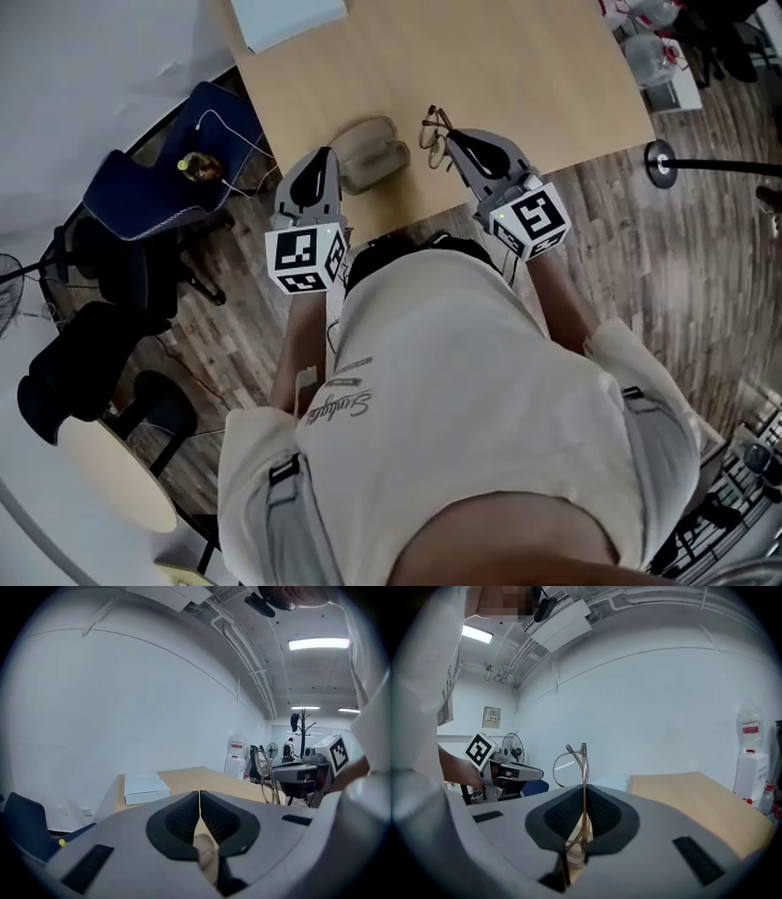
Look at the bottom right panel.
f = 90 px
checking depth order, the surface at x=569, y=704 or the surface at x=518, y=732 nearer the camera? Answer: surface at x=569, y=704
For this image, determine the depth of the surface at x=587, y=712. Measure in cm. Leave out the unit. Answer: 114.1
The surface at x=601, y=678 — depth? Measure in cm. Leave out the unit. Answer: 104.7
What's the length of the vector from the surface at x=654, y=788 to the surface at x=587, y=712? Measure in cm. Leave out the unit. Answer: 103.3
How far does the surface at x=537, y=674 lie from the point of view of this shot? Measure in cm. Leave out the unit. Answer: 189.6
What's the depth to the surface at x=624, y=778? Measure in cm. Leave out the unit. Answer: 65.8
